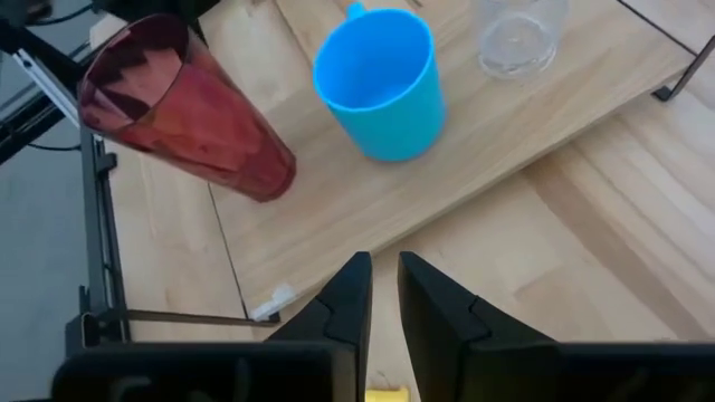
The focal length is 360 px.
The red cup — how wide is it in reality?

approximately 0.078 m

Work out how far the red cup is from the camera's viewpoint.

approximately 0.226 m

